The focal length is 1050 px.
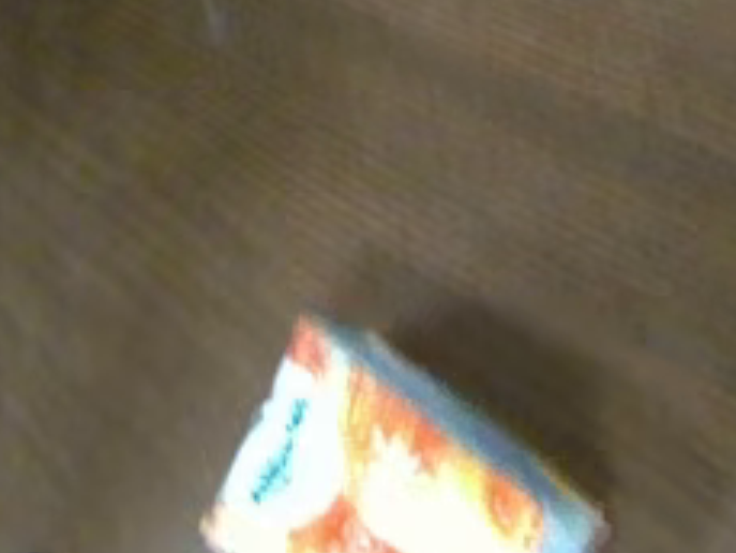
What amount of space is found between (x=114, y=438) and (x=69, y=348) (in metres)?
0.04

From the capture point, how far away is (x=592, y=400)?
0.681ft

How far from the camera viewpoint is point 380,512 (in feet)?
0.66

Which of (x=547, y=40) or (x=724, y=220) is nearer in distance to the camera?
(x=724, y=220)

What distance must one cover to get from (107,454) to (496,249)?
4.97 inches

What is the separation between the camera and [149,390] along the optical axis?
0.29 metres

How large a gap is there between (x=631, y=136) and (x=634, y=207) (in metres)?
0.02

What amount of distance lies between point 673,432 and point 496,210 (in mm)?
66

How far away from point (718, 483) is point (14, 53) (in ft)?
0.96

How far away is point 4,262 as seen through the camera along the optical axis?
0.35m

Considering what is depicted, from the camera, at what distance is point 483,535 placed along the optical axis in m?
0.18

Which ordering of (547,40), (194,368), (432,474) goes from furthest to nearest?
(194,368) > (547,40) > (432,474)

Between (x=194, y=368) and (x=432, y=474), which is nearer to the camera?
(x=432, y=474)

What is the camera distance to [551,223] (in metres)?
0.23

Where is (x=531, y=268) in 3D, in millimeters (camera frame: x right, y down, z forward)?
(36, -2, 225)

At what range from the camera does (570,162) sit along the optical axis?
0.741ft

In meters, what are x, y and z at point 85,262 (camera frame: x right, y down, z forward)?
(-0.082, -0.004, 0.320)

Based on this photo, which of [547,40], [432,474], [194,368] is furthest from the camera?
[194,368]

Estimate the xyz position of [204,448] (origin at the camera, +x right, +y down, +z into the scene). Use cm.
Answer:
(-4.0, 4.3, 26.9)

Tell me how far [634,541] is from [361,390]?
60mm

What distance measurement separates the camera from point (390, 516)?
0.20 meters

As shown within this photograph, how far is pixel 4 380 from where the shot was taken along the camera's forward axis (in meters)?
0.33
